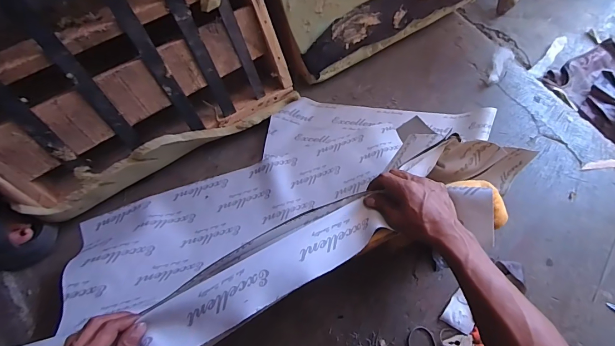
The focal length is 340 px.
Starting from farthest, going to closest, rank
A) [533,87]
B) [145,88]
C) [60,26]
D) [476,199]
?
[533,87] > [145,88] > [60,26] > [476,199]

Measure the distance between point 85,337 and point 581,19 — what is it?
1.539m

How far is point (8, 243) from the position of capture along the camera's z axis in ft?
2.111

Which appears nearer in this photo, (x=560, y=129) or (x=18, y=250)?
(x=18, y=250)

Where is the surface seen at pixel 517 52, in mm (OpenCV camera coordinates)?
(667, -382, 1029)

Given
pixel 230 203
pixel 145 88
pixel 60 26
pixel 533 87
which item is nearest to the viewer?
pixel 60 26

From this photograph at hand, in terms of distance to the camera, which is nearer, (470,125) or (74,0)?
(74,0)

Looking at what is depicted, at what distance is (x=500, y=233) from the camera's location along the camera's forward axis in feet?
2.187

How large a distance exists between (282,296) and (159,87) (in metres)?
0.454

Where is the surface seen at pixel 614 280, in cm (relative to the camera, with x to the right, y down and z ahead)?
(61.1, 21.3, 61.7)

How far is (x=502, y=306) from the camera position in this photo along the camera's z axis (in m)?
0.356

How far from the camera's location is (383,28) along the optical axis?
0.801m

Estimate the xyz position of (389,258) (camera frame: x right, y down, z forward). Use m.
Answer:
(0.161, 0.167, 0.642)

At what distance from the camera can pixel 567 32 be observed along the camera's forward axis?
105.4cm

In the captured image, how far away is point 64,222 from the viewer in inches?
26.64

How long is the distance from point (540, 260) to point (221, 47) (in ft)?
2.517

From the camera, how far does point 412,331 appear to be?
1.968ft

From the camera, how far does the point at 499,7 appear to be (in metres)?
1.075

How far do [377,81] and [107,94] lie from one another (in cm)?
56.8

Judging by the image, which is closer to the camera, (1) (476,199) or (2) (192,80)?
(1) (476,199)

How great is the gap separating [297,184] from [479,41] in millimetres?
611

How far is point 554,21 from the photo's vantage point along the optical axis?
1.086m

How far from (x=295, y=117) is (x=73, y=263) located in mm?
503
